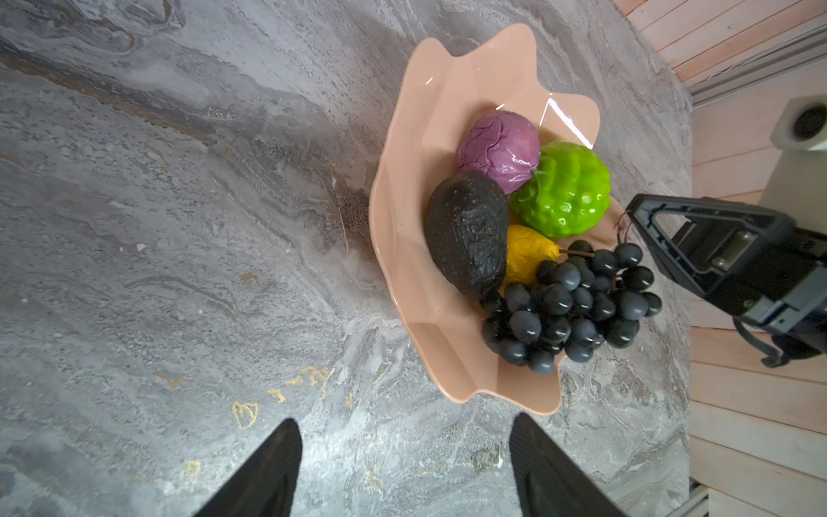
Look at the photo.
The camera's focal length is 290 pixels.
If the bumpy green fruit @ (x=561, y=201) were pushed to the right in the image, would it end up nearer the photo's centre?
No.

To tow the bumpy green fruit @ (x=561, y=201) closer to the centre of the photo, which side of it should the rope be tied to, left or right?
Left.

